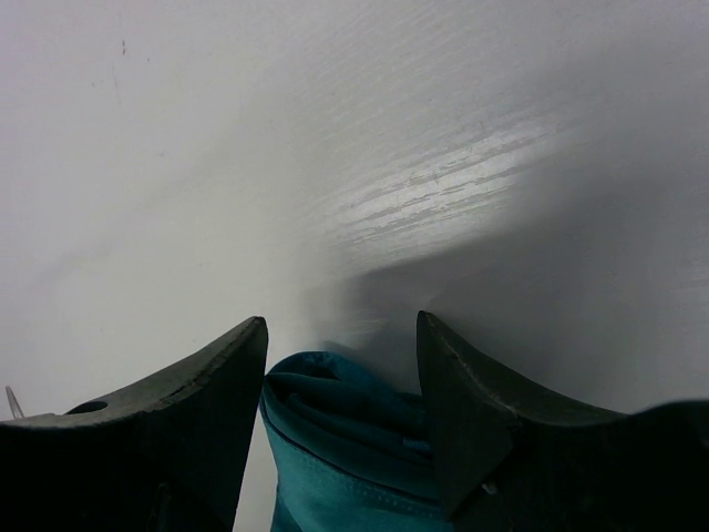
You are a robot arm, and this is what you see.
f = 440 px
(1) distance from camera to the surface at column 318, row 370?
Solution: About 18.2 centimeters
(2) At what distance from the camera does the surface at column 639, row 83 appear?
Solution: About 10.1 centimeters
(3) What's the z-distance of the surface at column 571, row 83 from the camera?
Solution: About 10.9 centimeters
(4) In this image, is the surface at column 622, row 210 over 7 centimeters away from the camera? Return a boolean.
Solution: True
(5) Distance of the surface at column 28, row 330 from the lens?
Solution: About 38.0 centimeters
